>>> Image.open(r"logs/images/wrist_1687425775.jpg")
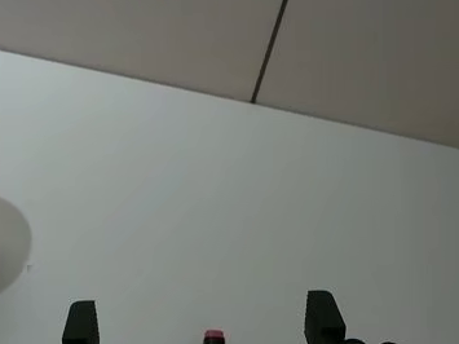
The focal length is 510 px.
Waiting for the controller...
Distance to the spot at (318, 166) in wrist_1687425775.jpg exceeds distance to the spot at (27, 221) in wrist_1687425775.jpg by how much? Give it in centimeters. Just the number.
10.8
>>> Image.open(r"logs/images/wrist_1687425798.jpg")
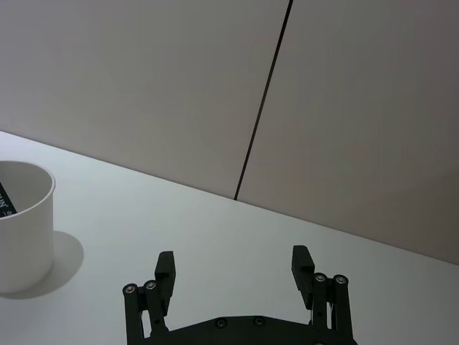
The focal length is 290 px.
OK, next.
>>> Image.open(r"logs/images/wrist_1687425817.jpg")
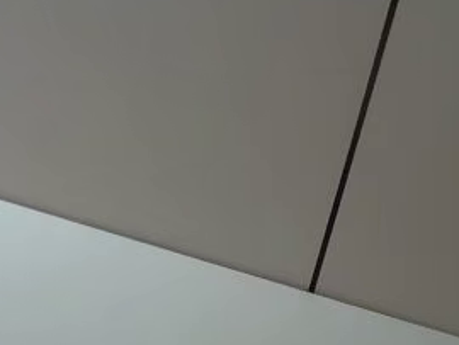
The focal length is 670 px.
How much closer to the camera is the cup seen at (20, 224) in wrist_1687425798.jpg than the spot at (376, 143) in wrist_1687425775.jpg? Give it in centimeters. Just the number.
26.9
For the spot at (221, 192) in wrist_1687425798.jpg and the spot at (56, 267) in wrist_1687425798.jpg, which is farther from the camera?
spot at (221, 192) in wrist_1687425798.jpg
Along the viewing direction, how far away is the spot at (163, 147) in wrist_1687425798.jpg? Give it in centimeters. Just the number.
46.6
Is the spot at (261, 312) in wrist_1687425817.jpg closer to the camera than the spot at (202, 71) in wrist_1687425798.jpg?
No
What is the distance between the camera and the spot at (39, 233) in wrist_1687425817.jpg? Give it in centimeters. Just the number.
49.7
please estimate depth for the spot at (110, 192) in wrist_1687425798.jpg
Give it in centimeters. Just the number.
44.3
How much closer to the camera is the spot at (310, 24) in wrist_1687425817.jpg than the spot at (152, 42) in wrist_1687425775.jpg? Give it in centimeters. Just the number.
6.3
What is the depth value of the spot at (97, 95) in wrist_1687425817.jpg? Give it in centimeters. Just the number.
46.2
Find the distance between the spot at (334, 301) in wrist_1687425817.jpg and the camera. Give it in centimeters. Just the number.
47.9
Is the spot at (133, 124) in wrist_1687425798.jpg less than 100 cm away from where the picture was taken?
Yes
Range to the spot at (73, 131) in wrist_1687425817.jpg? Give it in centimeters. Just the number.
48.0
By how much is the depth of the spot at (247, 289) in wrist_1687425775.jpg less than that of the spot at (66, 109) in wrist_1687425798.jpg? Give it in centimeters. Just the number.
9.2
